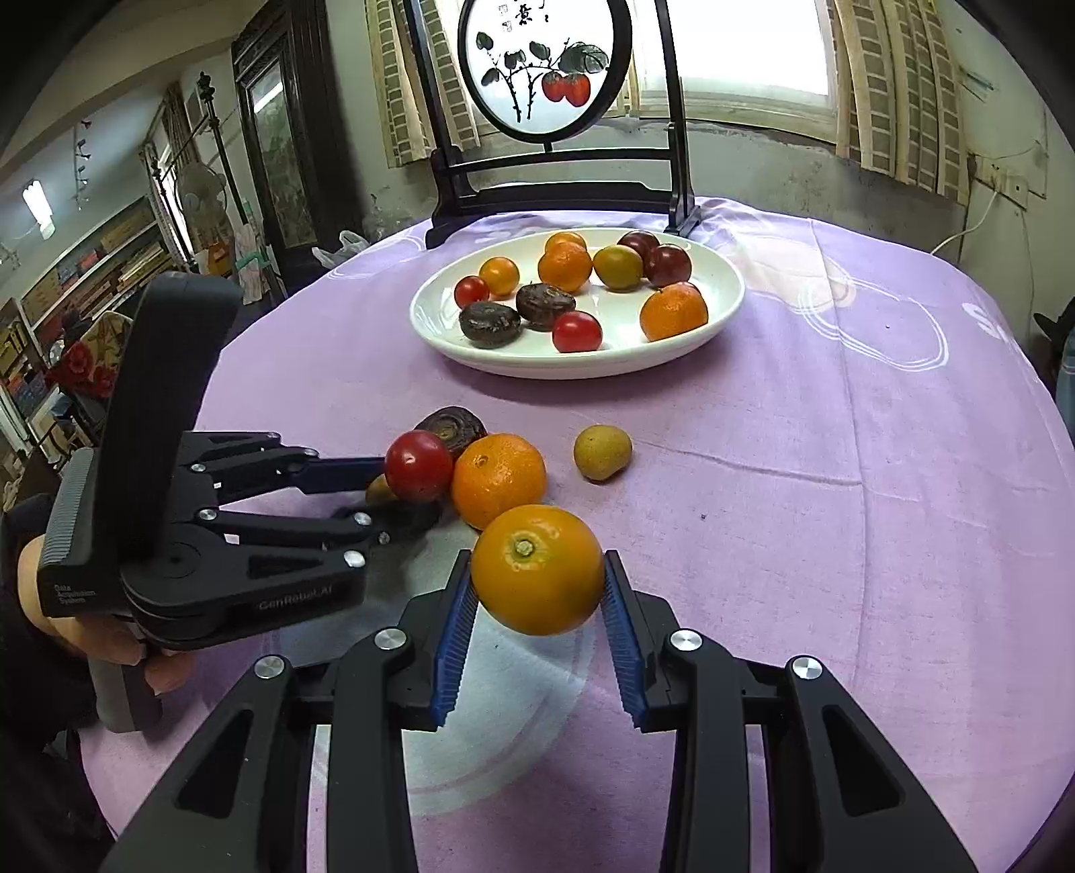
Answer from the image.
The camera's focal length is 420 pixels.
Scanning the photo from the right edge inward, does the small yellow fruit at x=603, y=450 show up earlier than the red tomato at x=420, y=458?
Yes.
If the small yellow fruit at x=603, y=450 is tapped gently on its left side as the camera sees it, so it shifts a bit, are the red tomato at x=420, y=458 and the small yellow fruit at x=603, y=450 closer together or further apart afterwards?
Further apart.
